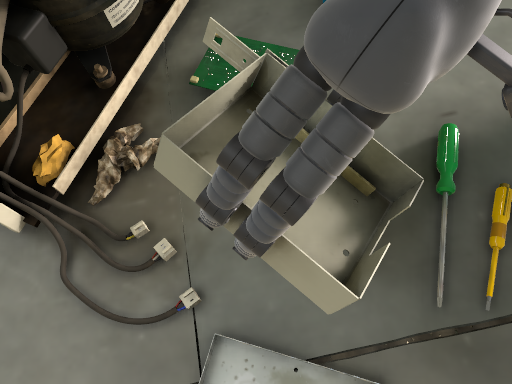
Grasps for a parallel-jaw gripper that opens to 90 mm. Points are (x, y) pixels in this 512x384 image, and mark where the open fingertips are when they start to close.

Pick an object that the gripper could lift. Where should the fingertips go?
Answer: [[429, 209], [456, 213]]

